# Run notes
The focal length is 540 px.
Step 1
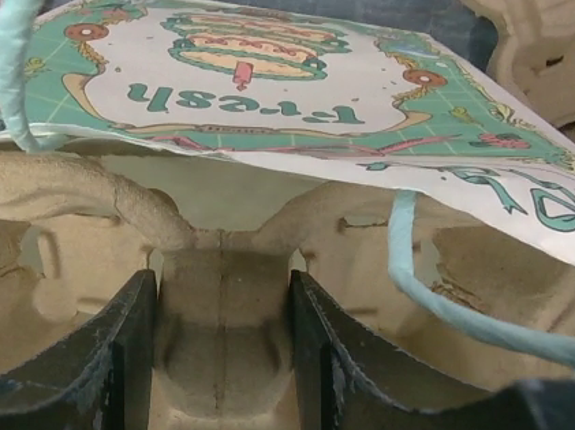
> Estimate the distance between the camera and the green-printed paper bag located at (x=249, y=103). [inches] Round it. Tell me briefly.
6 inches from the camera.
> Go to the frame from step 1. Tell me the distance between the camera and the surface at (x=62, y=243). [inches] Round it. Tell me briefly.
7 inches or so.
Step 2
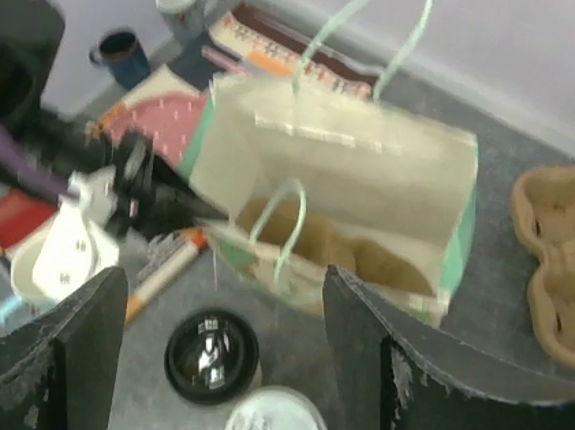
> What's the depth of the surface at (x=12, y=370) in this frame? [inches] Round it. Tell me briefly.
Looks like 3 inches.
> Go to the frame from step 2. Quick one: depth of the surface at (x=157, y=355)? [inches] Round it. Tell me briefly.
That's 24 inches.
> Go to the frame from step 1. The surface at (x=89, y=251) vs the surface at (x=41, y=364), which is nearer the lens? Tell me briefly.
The nearer one is the surface at (x=41, y=364).
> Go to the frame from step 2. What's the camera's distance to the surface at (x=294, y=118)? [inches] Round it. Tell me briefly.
18 inches or so.
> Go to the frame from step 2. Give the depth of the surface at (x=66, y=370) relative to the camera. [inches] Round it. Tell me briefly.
Approximately 4 inches.
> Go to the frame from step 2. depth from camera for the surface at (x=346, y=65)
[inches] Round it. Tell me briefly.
Around 31 inches.
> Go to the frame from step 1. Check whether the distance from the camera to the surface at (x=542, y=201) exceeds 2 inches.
Yep
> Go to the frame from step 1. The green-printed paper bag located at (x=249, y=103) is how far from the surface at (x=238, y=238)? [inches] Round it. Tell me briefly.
It comes to 2 inches.
